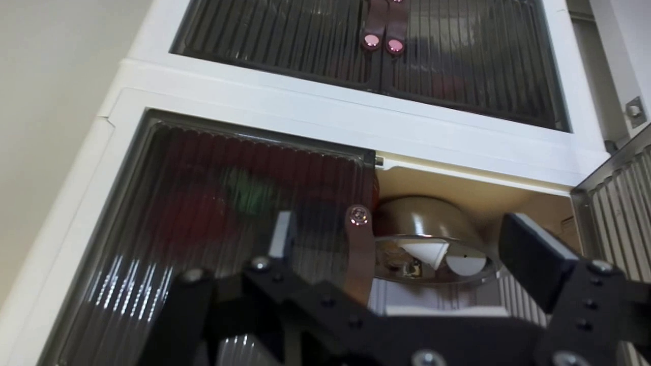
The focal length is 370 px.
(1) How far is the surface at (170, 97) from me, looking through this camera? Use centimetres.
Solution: 31.3
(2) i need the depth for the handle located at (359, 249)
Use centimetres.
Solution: 27.4
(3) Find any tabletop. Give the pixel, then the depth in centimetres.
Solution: not visible
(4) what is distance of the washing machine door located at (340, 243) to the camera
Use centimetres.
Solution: not visible
